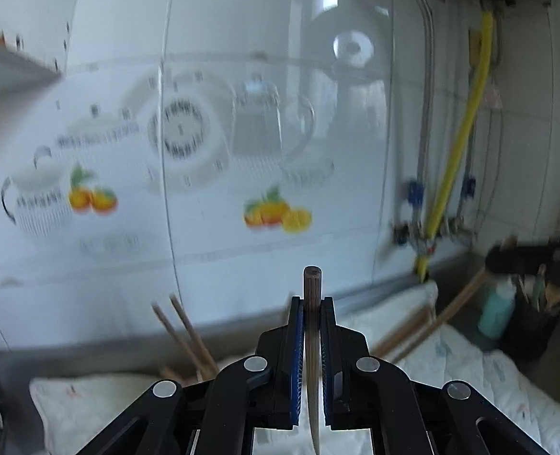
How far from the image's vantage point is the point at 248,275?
41.5cm

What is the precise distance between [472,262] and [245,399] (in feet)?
2.353

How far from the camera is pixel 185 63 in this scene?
0.292 meters

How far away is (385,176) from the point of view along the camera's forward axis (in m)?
0.453

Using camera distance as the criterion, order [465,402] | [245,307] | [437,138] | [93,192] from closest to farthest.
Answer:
[465,402], [93,192], [245,307], [437,138]

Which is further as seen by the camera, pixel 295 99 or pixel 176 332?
pixel 176 332

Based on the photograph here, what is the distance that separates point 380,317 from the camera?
1.644 ft

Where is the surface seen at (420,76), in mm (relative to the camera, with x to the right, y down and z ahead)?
(233, -261, 415)

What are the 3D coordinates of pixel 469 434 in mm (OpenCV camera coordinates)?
(40, 46, 43)

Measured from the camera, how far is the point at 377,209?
0.468 meters

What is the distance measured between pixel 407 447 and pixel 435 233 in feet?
1.813

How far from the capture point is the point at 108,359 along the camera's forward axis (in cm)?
34.3

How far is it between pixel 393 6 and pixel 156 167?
16.89 inches

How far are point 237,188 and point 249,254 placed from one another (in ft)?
0.306

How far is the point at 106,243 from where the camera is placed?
323 millimetres

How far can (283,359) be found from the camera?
0.085m

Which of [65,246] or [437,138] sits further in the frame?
[437,138]

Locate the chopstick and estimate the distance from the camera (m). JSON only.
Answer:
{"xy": [312, 352], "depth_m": 0.114}
